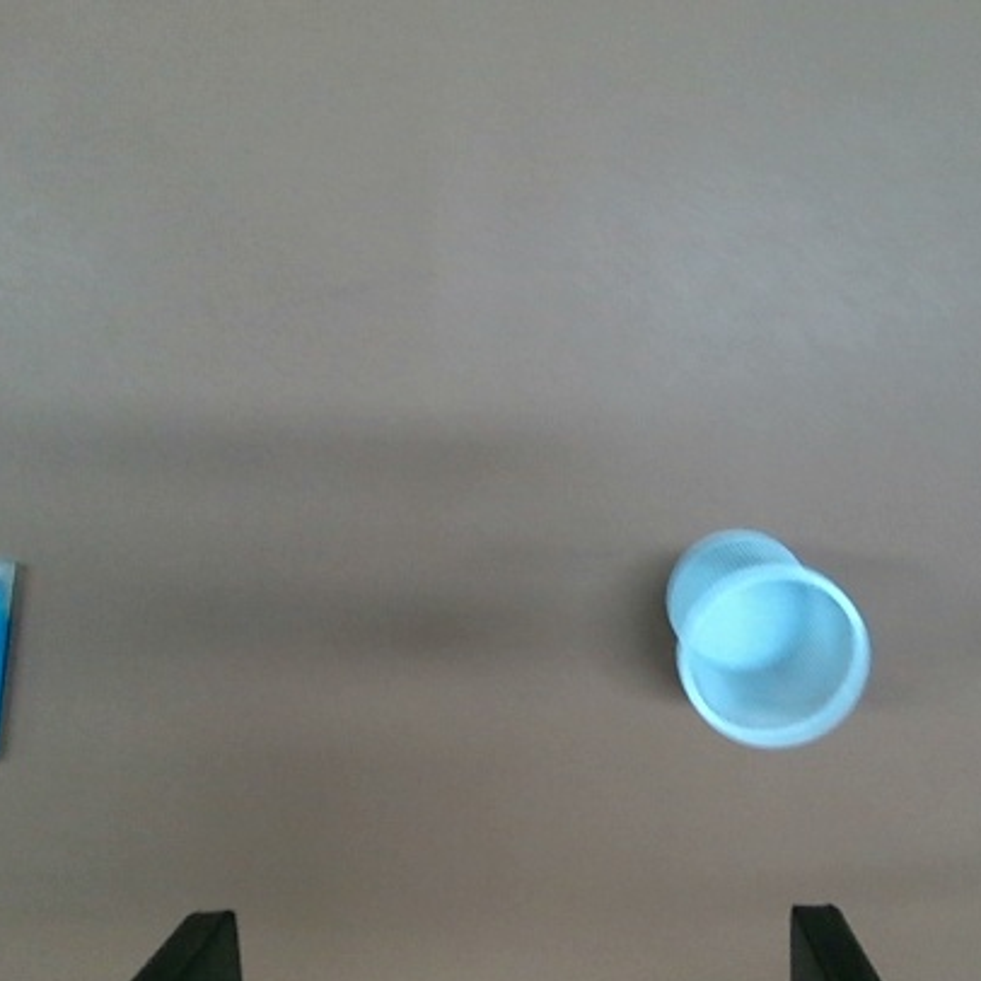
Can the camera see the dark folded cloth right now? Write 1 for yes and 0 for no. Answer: 0
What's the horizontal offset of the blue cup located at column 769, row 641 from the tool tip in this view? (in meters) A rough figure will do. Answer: Right 0.13 metres.
